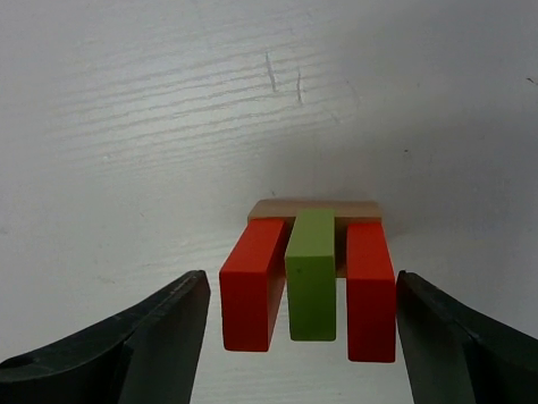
The partly built wood block tower appears at a camera distance of 12 cm.
